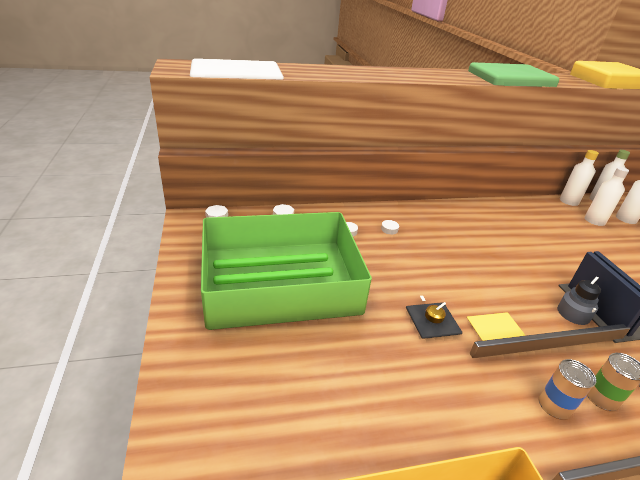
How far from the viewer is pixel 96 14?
5094mm

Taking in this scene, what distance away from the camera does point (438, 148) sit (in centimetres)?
139.2

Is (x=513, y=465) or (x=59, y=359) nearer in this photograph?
(x=513, y=465)

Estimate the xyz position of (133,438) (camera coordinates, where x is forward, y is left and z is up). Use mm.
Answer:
(695, 309, -329)

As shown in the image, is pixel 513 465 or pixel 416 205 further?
pixel 416 205

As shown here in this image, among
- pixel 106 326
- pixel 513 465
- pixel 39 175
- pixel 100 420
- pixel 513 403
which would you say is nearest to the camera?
pixel 513 465

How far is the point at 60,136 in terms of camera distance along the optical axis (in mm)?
3706

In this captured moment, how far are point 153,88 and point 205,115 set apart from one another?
0.486 feet

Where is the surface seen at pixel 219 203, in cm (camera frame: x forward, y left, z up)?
(129.7, 31.1, 11.3)

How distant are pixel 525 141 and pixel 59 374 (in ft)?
6.753

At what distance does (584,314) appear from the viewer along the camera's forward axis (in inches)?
38.73

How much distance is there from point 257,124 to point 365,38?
3689 millimetres

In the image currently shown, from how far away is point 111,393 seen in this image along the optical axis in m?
1.722

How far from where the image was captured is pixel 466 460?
1.943 ft

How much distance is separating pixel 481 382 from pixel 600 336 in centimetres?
33.0

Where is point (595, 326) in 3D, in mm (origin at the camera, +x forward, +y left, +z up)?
(1002, -659, -207)

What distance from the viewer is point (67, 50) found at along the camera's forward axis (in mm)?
5248

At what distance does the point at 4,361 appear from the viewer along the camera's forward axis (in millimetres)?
1804

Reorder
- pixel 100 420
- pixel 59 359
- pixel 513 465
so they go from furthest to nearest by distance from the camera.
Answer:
pixel 59 359, pixel 100 420, pixel 513 465

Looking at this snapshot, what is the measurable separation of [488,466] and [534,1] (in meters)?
2.216

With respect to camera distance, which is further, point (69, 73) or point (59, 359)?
point (69, 73)

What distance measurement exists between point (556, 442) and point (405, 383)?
0.910ft

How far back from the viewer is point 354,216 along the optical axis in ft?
4.341
